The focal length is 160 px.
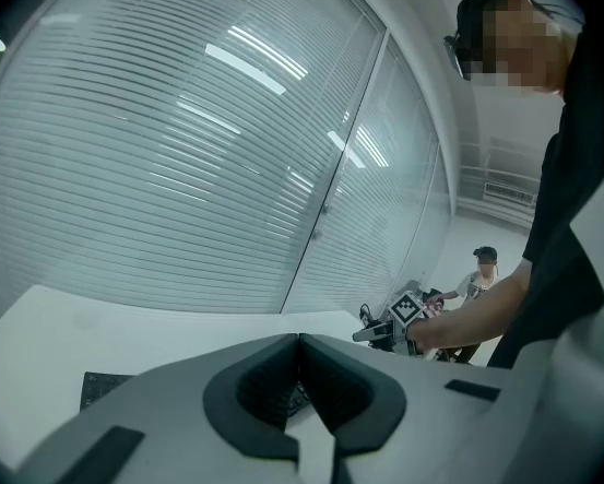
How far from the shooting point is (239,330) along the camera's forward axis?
0.460 metres

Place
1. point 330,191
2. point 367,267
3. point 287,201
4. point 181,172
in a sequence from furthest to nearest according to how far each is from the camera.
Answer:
point 367,267
point 330,191
point 287,201
point 181,172

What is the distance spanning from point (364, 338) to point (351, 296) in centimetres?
65.4

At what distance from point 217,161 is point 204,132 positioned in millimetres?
84

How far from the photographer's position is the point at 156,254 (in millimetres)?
353

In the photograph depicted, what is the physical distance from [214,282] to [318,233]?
0.416 metres

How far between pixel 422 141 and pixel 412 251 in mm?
1038

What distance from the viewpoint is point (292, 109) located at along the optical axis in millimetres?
465

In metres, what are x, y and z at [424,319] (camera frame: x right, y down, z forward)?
(0.295, 0.181, 0.316)

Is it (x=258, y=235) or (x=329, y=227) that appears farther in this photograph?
(x=329, y=227)

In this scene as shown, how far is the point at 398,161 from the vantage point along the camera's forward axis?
0.920 m

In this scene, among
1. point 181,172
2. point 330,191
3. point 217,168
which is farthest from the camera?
point 330,191

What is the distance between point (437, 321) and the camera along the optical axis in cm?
29.0

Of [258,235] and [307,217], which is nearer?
[258,235]

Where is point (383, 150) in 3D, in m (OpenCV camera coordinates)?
(0.448, -0.511, 0.801)

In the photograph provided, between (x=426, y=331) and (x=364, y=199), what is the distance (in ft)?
2.165

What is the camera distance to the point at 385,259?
3.759 ft

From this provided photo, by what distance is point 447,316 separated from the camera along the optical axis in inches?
11.24

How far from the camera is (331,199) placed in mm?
645

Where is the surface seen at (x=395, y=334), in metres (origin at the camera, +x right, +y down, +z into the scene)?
(0.230, 0.222, 0.332)

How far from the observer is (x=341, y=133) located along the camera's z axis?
1.976 feet

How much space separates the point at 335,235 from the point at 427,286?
3424mm

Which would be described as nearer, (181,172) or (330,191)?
(181,172)
